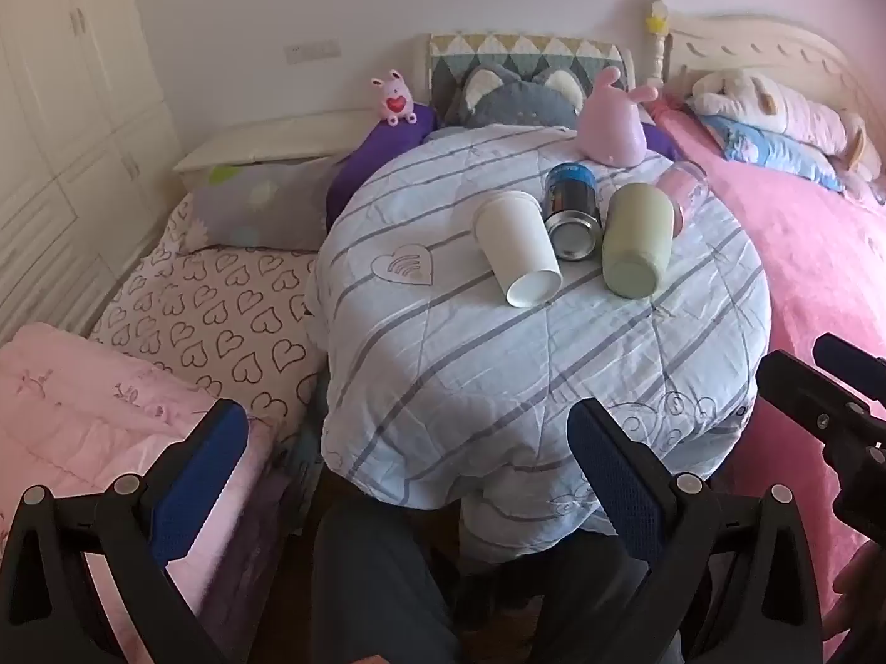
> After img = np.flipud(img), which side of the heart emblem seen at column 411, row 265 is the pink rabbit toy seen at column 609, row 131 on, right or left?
right
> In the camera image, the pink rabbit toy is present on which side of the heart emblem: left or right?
right
